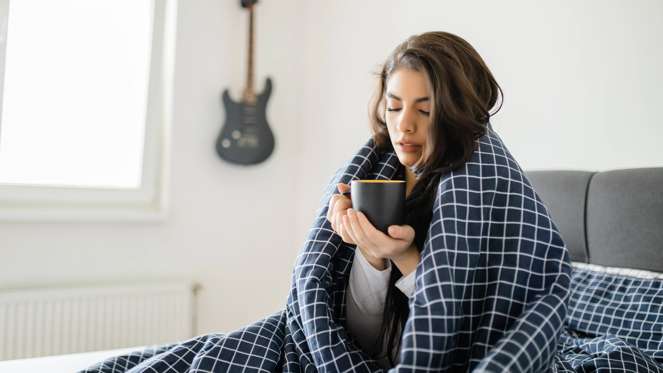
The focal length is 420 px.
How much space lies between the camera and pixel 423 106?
0.80 meters

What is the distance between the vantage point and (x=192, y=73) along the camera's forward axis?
211 cm

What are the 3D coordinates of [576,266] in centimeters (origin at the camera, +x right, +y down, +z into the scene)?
(65, 21, 112)

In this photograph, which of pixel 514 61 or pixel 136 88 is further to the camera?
pixel 136 88

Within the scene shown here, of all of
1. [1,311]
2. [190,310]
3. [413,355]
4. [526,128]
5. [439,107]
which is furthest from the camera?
[190,310]

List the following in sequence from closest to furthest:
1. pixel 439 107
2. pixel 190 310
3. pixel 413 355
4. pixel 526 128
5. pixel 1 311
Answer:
1. pixel 413 355
2. pixel 439 107
3. pixel 526 128
4. pixel 1 311
5. pixel 190 310

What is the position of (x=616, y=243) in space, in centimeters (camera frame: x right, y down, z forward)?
(69, 14, 101)

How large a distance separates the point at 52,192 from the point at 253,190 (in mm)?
918

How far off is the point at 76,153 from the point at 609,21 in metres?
2.14

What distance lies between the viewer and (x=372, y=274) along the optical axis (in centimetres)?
82

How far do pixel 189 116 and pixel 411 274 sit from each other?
1.68 metres

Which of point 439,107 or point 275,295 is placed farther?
point 275,295

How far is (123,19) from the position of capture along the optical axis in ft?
6.66

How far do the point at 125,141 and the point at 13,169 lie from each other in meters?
0.47

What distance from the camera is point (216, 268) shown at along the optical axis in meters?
2.19

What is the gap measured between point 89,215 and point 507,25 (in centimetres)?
183

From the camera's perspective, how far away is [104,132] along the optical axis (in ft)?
6.61

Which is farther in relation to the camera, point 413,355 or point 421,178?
point 421,178

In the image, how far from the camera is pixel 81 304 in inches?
71.3

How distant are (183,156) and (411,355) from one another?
175 cm

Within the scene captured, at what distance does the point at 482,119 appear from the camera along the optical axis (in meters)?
0.81

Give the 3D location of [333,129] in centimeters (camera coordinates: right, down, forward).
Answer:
(1, -29, 217)

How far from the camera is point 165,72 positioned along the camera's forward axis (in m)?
2.14
